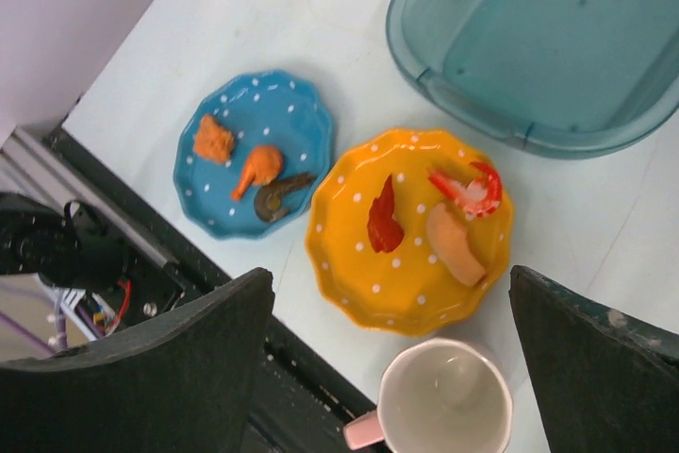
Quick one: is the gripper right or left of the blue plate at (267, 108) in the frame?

right

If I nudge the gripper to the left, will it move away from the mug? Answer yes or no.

Yes

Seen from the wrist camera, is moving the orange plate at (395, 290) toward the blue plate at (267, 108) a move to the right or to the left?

left

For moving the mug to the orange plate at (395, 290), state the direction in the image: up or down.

up

